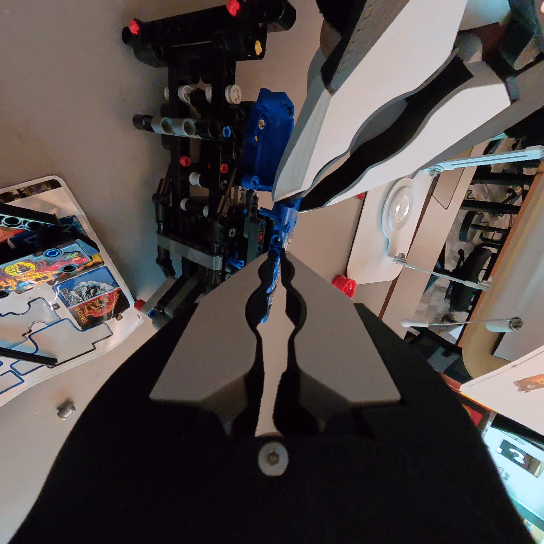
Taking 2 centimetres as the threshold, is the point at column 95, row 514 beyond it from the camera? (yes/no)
yes

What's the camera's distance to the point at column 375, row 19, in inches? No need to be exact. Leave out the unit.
3

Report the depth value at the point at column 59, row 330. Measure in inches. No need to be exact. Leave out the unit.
7

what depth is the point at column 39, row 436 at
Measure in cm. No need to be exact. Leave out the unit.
18

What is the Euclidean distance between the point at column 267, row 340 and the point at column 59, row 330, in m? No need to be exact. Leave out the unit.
0.19

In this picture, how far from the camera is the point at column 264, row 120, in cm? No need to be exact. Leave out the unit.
14

